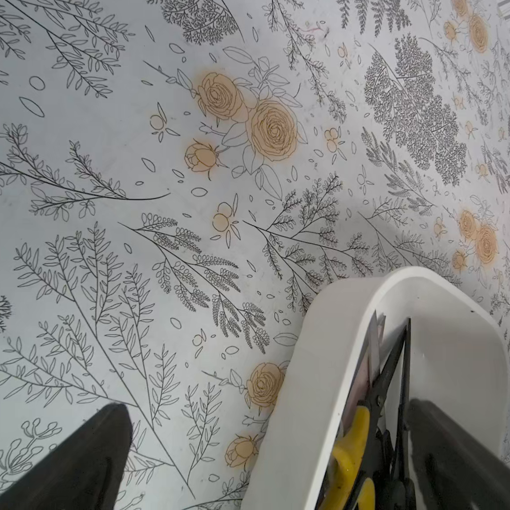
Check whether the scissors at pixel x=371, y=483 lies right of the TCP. yes
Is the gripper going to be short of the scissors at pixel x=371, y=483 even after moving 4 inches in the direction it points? no
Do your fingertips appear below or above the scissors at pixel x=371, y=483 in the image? above
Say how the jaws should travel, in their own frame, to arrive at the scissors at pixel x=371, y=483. 2.6 inches to the right; 4.7 inches down; 1.6 inches forward
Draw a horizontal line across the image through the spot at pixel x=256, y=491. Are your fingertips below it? no
